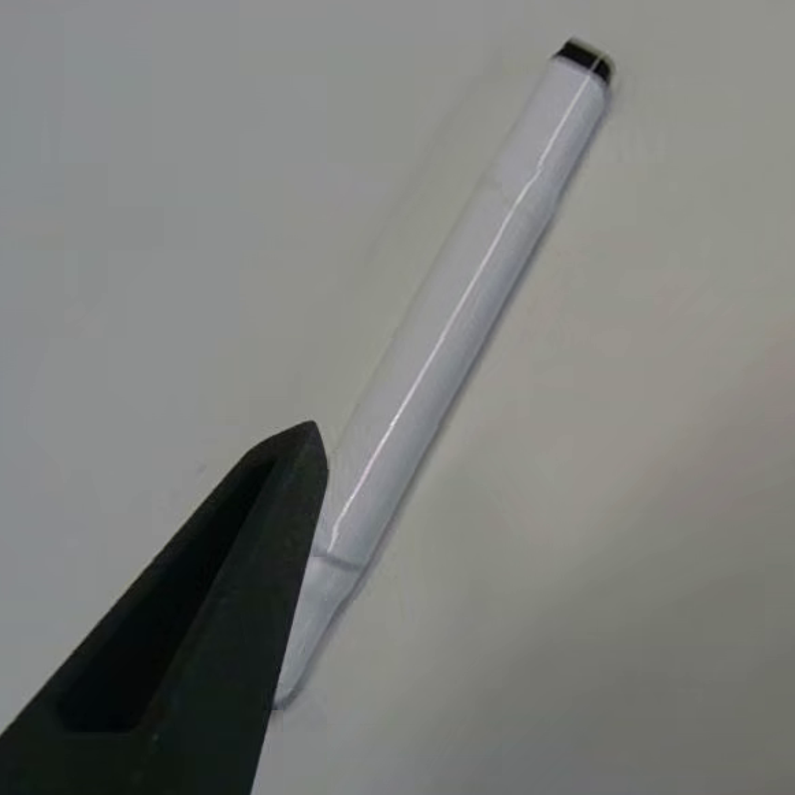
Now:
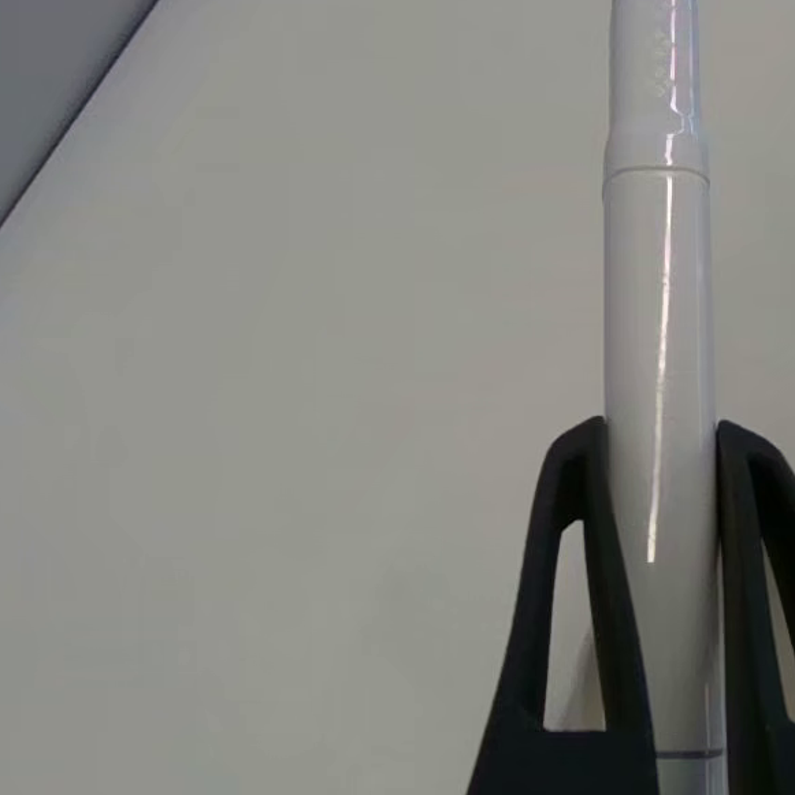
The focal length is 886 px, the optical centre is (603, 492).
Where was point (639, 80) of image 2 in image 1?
moved
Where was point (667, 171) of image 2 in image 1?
moved
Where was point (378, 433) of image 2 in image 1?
out of view
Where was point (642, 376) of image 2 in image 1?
moved
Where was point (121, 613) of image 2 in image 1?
out of view
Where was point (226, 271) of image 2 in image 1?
out of view
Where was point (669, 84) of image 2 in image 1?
moved
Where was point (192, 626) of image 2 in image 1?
out of view
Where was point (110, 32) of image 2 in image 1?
out of view
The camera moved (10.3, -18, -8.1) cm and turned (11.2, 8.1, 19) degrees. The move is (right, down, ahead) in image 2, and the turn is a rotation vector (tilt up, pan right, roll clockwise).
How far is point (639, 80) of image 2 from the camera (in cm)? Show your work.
Match in image 1: it moved, so can't triangulate
Estimated depth ≈ 13.3 cm
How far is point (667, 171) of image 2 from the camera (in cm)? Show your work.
Match in image 1: it moved, so can't triangulate
Estimated depth ≈ 12.9 cm
